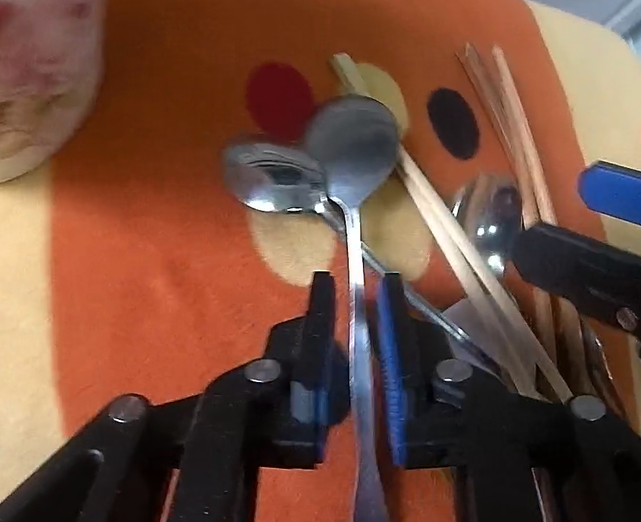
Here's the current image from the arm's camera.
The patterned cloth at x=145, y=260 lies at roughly 6 in from the camera.
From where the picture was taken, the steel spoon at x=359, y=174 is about 6 in away.
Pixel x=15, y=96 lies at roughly 4 in from the camera.
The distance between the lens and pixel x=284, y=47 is 7 in.
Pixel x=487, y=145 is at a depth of 8 in.
